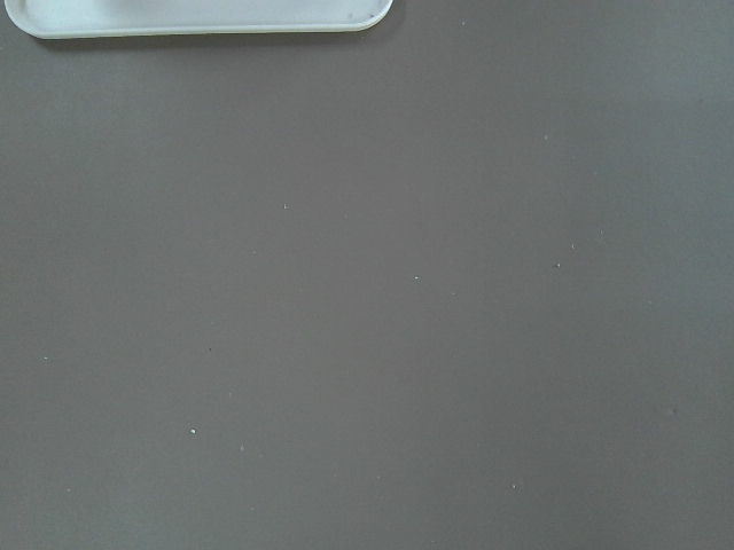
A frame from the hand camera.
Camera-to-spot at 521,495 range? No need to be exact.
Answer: Close to 393 mm.
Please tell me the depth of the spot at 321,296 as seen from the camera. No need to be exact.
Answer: Approximately 407 mm.
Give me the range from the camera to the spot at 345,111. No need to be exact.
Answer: About 420 mm.
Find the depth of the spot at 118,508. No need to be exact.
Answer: 394 mm.
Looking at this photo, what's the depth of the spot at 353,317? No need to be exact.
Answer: It's about 406 mm away.
